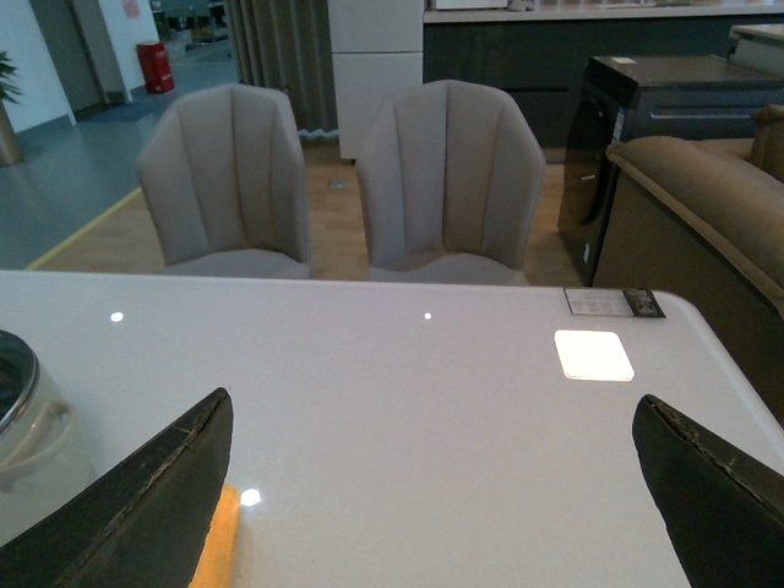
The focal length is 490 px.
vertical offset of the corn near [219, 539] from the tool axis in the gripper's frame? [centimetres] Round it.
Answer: Down 30 centimetres.
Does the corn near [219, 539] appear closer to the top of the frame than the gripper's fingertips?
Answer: No.
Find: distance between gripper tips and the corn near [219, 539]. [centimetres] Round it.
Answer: 38 centimetres.
